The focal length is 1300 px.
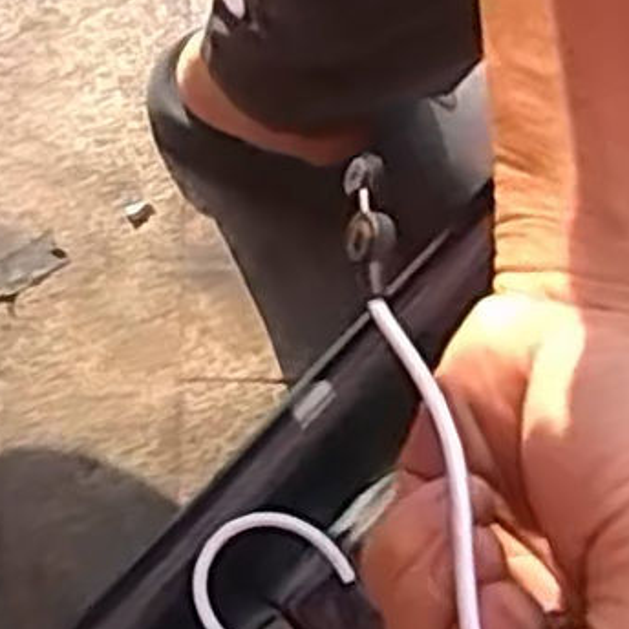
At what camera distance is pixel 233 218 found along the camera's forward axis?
0.78 m

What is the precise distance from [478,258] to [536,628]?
7.41 inches

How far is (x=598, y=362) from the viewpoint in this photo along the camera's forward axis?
0.964 feet

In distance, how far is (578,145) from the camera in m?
0.31

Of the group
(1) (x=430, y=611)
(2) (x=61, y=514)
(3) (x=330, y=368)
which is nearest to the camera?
(1) (x=430, y=611)

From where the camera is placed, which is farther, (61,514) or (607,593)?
(61,514)

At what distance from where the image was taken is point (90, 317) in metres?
0.76

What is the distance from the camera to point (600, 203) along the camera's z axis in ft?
1.01

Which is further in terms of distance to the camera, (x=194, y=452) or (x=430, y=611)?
(x=194, y=452)

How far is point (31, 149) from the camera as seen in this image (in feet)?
2.59

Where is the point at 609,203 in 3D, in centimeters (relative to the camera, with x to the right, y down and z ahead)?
(6.8, -2.6, 30.8)

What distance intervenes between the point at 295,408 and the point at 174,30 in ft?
1.40

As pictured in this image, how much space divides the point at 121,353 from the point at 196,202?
0.10 meters

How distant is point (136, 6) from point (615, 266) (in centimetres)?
57.8

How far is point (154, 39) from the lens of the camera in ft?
2.68

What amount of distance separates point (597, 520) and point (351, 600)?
0.16 meters

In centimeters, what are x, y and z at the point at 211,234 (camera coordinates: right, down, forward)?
(-6.2, -4.8, 78.1)

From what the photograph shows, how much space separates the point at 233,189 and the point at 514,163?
1.530 ft

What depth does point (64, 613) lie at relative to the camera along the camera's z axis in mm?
718

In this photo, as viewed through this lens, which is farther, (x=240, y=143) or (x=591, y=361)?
(x=240, y=143)

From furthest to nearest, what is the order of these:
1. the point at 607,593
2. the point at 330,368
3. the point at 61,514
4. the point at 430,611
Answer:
1. the point at 61,514
2. the point at 330,368
3. the point at 430,611
4. the point at 607,593

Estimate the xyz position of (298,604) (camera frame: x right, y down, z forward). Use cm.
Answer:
(-0.5, 9.6, 43.8)

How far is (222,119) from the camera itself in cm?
76.5
